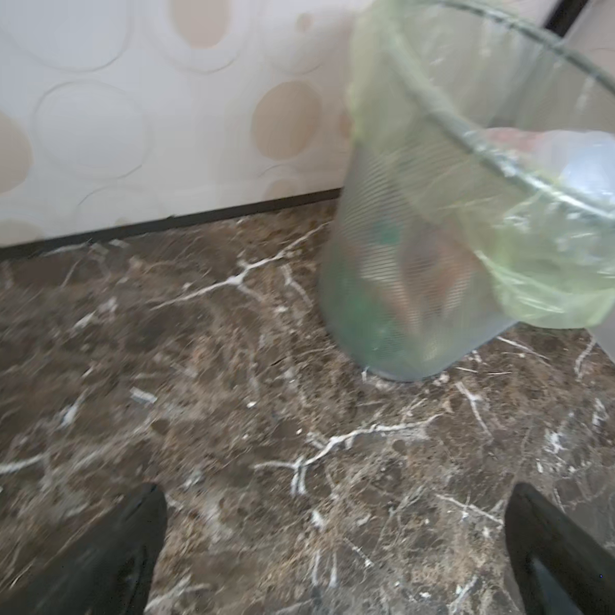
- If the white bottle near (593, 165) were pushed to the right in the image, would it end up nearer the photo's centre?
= no
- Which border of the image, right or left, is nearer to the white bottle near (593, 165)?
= right
